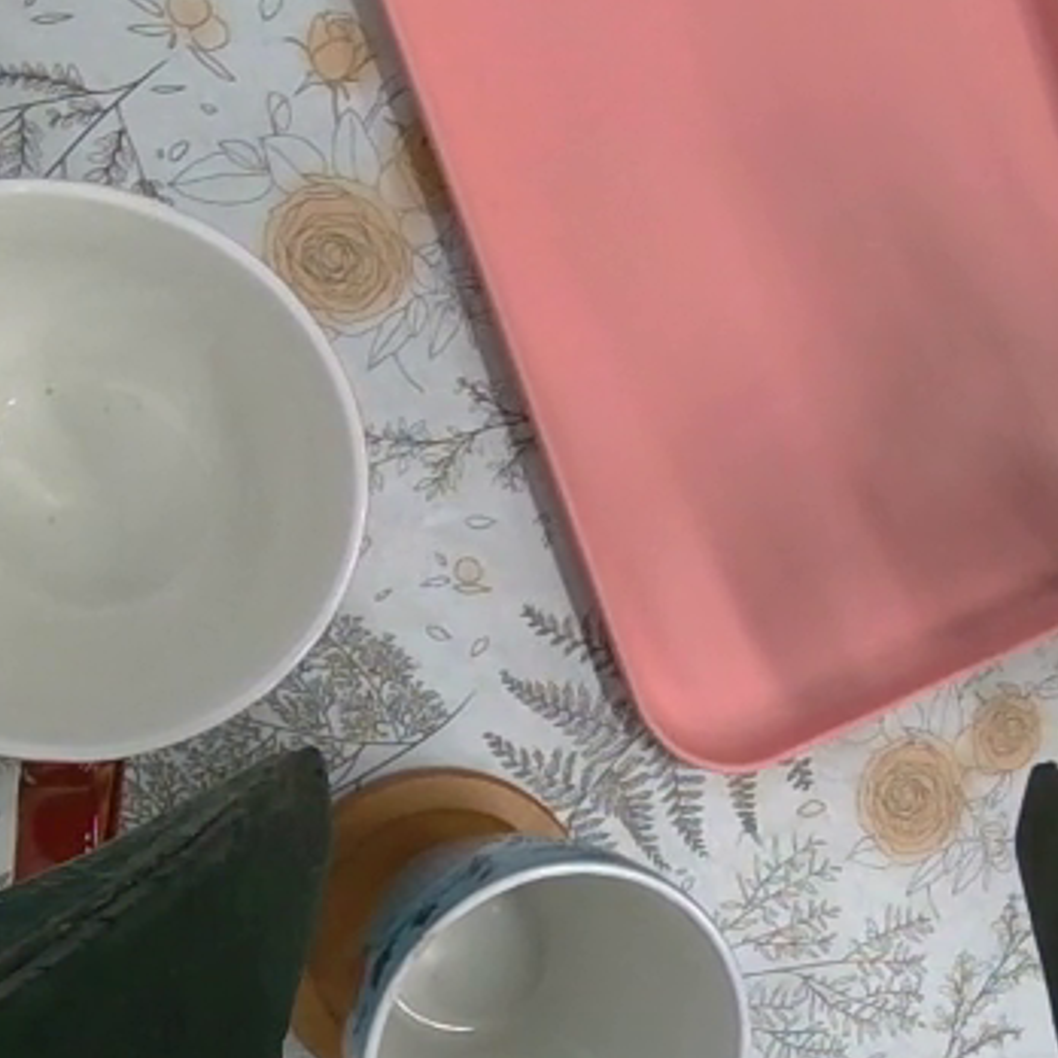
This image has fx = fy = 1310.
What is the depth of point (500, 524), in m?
0.372
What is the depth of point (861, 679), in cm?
41.5
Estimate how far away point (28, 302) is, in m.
0.285
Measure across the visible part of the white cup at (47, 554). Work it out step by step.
Actual size ≈ 11.1 cm
Edge pixels: (47, 180), (47, 761)
Apparent size = 761 - 180 = 581 px
